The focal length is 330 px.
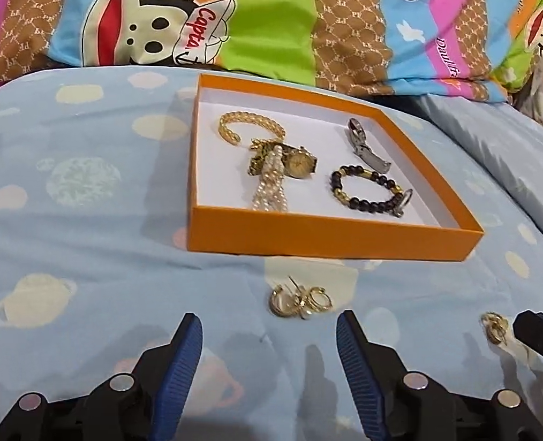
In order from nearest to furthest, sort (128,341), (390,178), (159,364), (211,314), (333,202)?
(159,364) < (128,341) < (211,314) < (333,202) < (390,178)

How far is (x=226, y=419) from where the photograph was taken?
4.45 inches

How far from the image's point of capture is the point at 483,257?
0.241 metres

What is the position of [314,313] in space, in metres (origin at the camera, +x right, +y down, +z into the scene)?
(0.022, 0.047, 0.162)

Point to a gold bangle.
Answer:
(250,124)

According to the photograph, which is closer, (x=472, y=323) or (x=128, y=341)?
(x=128, y=341)

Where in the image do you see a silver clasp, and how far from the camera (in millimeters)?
(362,148), 305 millimeters

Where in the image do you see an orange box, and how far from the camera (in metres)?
[320, 242], 0.181 metres

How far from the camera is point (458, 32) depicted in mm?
587

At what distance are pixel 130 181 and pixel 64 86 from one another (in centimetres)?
20.0

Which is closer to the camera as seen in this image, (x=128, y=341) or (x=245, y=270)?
(x=128, y=341)

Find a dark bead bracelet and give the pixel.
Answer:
(366, 189)

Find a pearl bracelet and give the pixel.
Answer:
(269,189)

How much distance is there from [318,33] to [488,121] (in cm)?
35.2

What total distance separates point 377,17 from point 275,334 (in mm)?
572

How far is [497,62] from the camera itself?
0.631 meters

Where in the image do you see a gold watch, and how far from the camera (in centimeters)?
[299,161], 24.5 centimeters

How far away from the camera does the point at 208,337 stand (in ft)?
0.456

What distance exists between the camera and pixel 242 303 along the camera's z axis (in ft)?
0.515

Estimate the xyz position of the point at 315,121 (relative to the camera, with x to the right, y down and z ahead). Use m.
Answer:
(0.048, -0.108, 0.343)

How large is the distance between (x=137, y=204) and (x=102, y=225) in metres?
0.027

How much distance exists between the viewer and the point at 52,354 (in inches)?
4.29

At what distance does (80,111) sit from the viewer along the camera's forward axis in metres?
0.252
